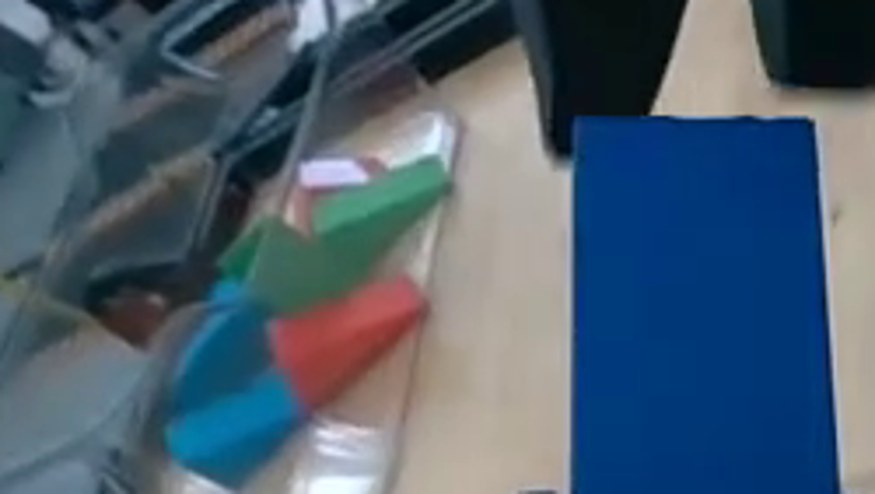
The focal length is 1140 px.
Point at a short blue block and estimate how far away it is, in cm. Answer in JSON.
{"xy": [222, 439], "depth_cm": 45.8}
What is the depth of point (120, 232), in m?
0.579
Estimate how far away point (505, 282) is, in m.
0.439
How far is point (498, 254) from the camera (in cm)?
45.3
